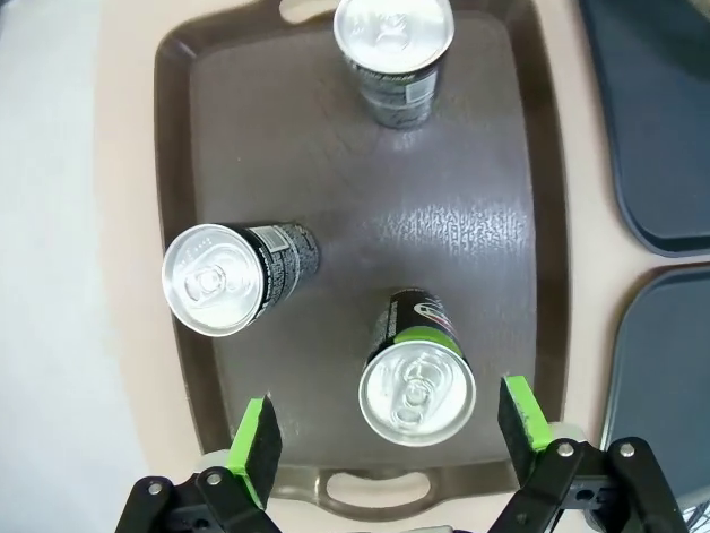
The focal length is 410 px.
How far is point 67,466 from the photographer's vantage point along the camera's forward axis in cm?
37.5

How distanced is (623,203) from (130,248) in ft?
1.29

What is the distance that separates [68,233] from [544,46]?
426mm

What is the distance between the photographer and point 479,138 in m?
0.27

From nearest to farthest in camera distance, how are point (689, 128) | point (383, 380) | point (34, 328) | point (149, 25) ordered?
1. point (383, 380)
2. point (689, 128)
3. point (149, 25)
4. point (34, 328)

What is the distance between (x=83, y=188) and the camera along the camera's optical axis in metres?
0.31

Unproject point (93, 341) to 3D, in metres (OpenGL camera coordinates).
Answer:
(-0.250, -0.070, -0.331)

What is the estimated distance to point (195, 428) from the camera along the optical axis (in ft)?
0.98

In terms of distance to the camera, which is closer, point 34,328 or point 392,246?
point 392,246

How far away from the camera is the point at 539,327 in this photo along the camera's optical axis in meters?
0.28

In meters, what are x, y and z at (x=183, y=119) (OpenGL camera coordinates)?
(-0.132, 0.114, -0.285)

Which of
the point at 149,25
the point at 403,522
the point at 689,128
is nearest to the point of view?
the point at 689,128

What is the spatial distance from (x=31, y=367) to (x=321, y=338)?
1.168ft

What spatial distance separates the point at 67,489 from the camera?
38.6 centimetres

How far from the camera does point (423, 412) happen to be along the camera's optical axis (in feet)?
0.57

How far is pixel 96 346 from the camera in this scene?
33.2 centimetres

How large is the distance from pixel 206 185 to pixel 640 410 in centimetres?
40.6

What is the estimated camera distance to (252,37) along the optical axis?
273mm

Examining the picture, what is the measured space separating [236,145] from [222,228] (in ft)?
0.45

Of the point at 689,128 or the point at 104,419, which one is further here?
the point at 104,419

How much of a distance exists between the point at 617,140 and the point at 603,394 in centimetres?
20.2

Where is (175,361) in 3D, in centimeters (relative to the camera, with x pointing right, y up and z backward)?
(-15.3, -8.1, -32.1)

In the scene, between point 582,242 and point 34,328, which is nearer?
point 582,242
